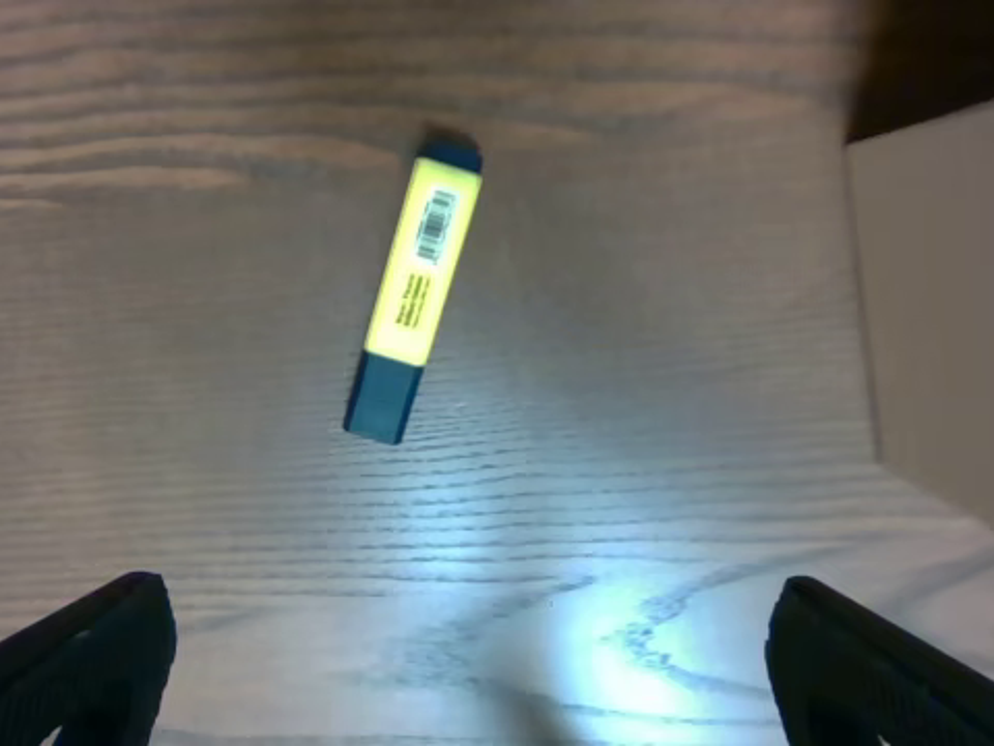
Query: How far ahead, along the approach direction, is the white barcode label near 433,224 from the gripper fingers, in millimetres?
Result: around 177 millimetres
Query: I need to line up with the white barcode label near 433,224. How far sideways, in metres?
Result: left by 0.01 metres
